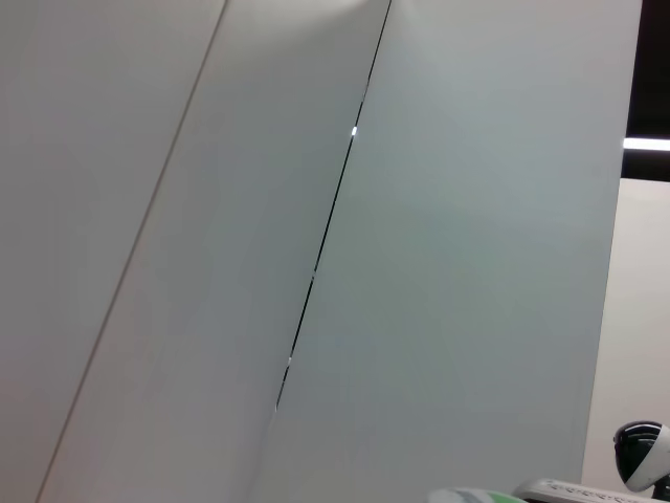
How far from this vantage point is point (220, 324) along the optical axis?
705mm

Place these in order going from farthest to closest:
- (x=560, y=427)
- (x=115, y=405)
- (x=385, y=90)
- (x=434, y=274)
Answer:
(x=385, y=90)
(x=434, y=274)
(x=560, y=427)
(x=115, y=405)

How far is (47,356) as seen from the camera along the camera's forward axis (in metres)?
0.477

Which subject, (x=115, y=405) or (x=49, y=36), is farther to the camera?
(x=115, y=405)

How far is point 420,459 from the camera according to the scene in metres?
0.806

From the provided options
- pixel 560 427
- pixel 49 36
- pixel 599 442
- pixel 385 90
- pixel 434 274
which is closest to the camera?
pixel 49 36

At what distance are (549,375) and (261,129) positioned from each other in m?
0.466

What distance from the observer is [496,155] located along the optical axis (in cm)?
92.9

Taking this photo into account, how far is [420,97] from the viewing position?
99.7 cm

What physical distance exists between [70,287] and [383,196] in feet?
1.814

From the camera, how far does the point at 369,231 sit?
938mm

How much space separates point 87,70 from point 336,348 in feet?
1.726

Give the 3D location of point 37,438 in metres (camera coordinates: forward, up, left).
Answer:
(0.480, -0.137, 0.217)

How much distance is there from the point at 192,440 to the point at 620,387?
7.422 ft

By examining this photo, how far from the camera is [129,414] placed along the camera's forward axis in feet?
1.900

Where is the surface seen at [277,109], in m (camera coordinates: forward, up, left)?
(0.760, 0.172, 0.060)

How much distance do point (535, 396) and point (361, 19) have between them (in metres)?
0.596

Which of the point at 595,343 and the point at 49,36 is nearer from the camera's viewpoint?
the point at 49,36

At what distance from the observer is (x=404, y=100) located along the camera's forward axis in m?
1.003

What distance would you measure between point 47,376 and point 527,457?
0.560m

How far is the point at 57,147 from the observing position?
45.6cm

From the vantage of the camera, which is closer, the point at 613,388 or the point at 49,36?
the point at 49,36

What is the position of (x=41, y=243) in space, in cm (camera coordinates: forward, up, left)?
(45.5, 0.8, 20.3)
